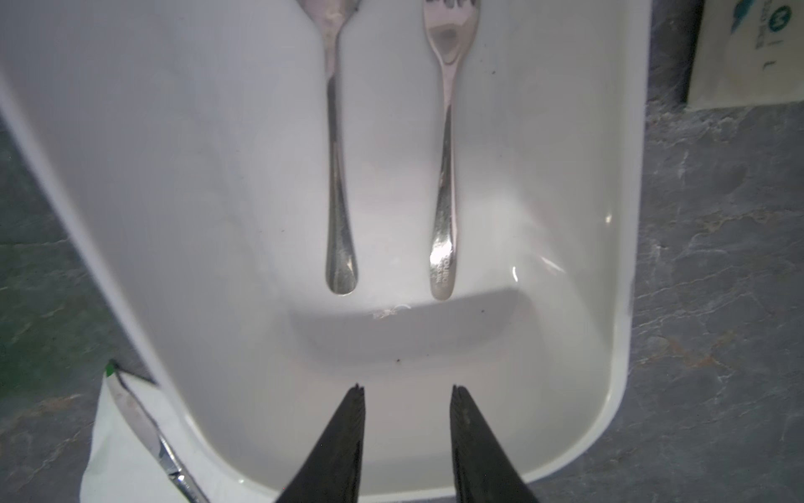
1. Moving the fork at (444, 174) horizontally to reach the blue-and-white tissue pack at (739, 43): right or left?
right
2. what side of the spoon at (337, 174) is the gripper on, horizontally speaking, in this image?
right
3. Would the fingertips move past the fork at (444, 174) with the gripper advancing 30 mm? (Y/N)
N.
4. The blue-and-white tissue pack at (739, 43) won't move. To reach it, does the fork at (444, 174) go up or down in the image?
up
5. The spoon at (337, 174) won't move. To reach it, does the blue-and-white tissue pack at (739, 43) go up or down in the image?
down
